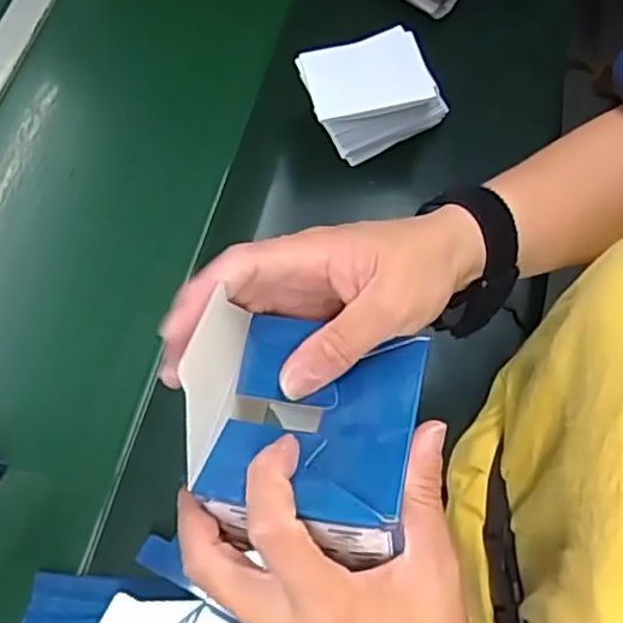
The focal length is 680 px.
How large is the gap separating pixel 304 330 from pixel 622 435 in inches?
5.21

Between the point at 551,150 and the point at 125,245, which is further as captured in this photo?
the point at 125,245

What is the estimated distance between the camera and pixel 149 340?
26.03 inches

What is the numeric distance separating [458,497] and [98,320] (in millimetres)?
373

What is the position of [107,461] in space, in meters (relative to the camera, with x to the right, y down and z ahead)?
(-0.180, 0.129, 0.631)

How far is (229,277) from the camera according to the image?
0.26 m

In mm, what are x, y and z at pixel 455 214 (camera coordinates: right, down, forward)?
(69, -47, 320)

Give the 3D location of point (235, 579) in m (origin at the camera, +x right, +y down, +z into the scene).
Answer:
(-0.028, 0.097, 0.267)

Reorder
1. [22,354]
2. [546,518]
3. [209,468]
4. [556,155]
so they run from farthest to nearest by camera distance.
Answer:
[22,354], [556,155], [546,518], [209,468]

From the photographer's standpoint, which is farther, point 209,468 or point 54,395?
point 54,395

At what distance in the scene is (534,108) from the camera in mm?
676

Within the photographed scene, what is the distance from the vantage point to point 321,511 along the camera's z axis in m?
0.26

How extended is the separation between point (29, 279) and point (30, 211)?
0.07m

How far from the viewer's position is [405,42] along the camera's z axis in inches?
23.14

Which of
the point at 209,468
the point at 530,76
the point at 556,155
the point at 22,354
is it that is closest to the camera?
the point at 209,468

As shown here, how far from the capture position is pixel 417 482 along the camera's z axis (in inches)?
11.05

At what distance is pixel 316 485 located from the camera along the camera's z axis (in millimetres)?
265

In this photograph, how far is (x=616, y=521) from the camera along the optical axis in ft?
0.79

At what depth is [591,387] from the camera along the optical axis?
0.890 feet

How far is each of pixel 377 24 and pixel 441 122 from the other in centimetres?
14.1

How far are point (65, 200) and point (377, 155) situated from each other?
29.8 centimetres

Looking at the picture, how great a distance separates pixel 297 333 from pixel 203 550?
0.09m

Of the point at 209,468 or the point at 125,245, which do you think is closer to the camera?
the point at 209,468
